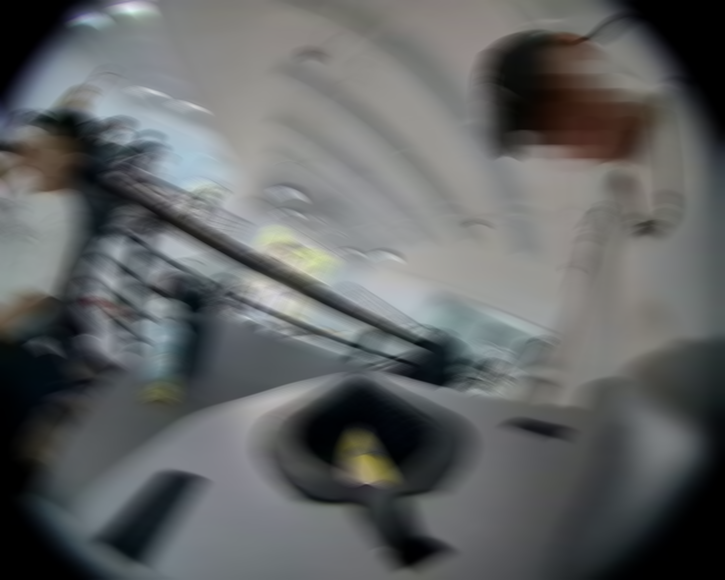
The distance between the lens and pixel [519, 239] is 8 ft.
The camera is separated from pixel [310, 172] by 14 ft.
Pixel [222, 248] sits 2 ft from the camera.
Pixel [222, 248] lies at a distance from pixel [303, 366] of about 2 ft.
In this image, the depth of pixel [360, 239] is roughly 22 ft.
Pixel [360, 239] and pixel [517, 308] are 19 ft apart.
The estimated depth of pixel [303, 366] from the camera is 2 ft.
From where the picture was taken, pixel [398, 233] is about 18 ft away.
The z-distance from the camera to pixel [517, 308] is 9 ft.
